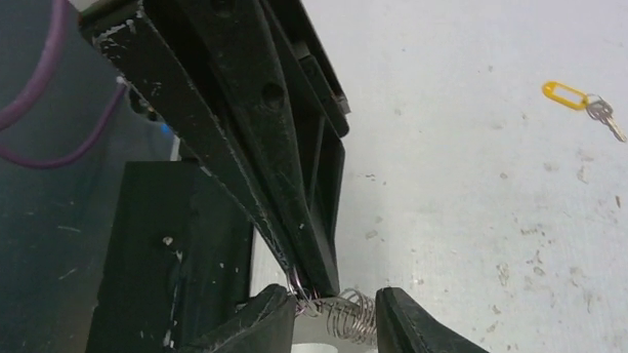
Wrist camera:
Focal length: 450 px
Looking at this image, would you say the silver key sits more than 80 centimetres from the gripper's fingertips in a direct line?
a. No
b. Yes
a
In which horizontal direction in the image should the gripper be moved to line up with the yellow tag?
a. right
b. left
a
Would moving the gripper ahead by 80 centimetres carry its fingertips past the yellow tag?
a. Yes
b. No
a
